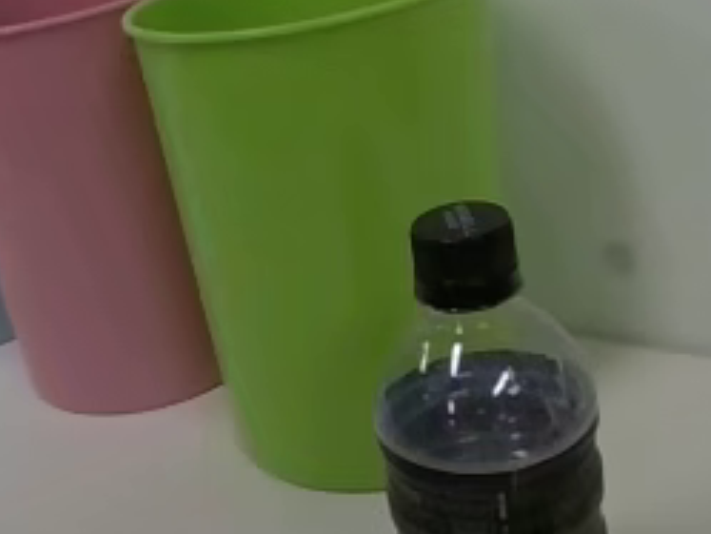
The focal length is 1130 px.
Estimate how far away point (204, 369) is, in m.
0.618
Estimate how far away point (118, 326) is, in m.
0.595
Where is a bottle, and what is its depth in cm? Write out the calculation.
Position in the image: (495, 492)
Edge pixels: (386, 498), (600, 462)
Span in the image = √((600 − 386)² + (498 − 462)²) = 217 px
True span ≈ 6.5 cm
Distance from the camera = focal length × true span ÷ span in the image = 1130 × 6.5 ÷ 217 = 33.8 cm
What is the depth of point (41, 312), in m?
0.604
